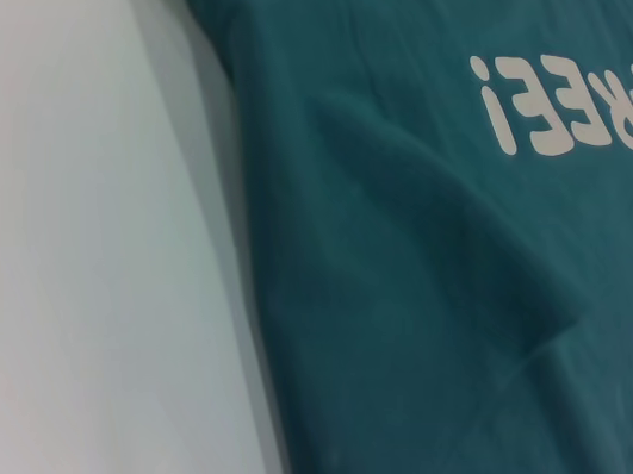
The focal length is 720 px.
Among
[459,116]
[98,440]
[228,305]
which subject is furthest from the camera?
[459,116]

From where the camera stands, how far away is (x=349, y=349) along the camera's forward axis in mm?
220

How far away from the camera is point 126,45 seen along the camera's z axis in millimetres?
229

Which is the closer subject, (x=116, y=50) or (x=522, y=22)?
(x=116, y=50)

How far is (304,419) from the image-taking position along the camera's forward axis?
0.683 ft

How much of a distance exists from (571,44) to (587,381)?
204 mm

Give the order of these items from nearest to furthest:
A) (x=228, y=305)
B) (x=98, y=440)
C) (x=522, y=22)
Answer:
1. (x=98, y=440)
2. (x=228, y=305)
3. (x=522, y=22)

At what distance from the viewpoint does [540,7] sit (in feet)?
1.316

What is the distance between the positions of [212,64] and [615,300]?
7.95 inches

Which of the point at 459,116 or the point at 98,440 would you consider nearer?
the point at 98,440

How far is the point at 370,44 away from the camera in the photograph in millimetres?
283

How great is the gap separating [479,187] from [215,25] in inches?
4.97

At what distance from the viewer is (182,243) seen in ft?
0.692

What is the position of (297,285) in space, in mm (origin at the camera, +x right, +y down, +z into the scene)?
(-6, 15, 219)

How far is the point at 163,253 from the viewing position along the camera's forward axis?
206mm

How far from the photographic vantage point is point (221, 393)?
0.199 m

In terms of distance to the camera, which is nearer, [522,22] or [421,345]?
[421,345]

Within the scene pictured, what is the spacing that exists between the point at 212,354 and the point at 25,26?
0.359 ft

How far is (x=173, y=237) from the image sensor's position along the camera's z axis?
0.210m

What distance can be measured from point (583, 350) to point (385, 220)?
0.359ft

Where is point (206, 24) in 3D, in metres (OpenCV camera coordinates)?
(-0.037, -0.072, 0.245)

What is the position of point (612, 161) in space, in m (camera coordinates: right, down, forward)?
(0.150, -0.039, 0.376)

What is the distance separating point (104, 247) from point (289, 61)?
0.092m
